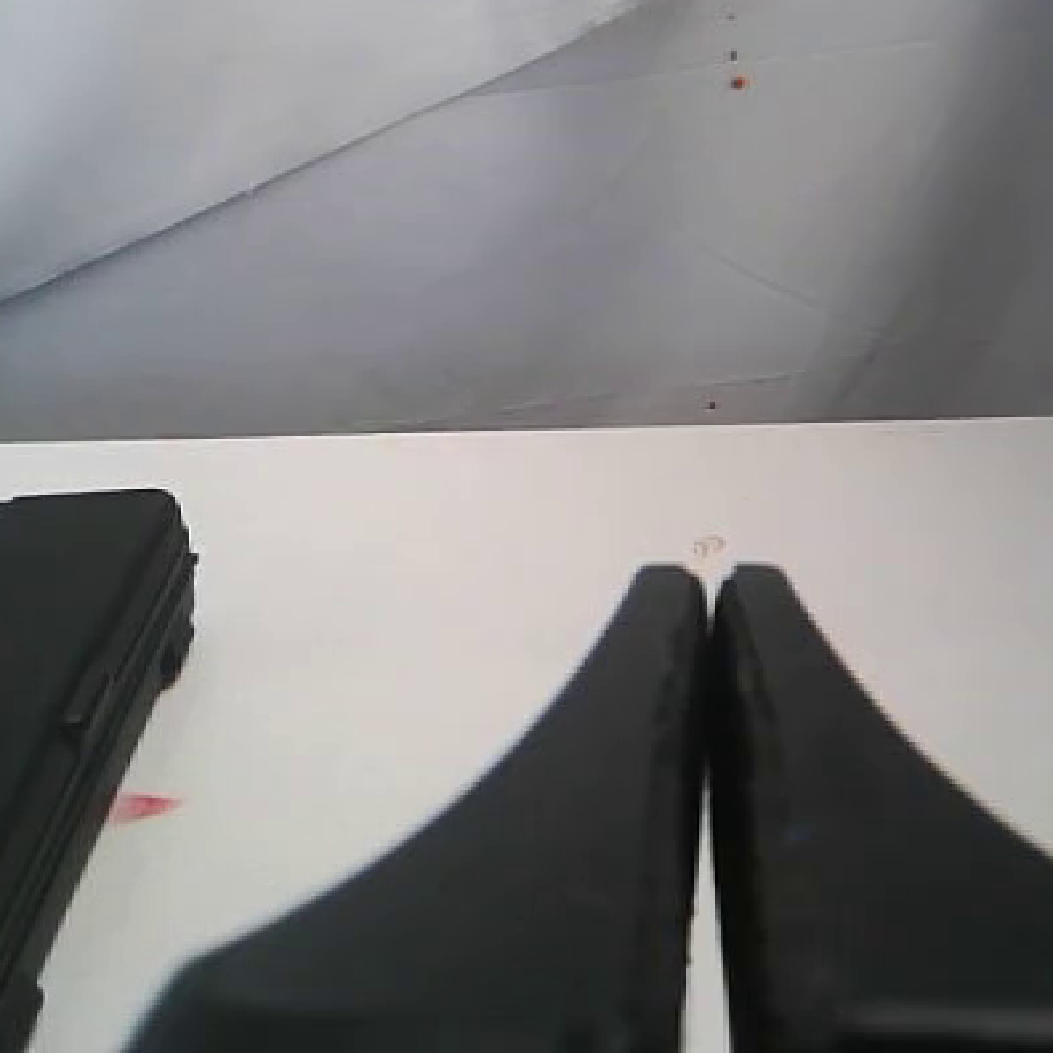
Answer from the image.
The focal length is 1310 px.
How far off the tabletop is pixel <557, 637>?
0 mm.

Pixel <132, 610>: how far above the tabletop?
52 mm.

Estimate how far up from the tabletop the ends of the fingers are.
235 mm.

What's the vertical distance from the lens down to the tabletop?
311 mm.

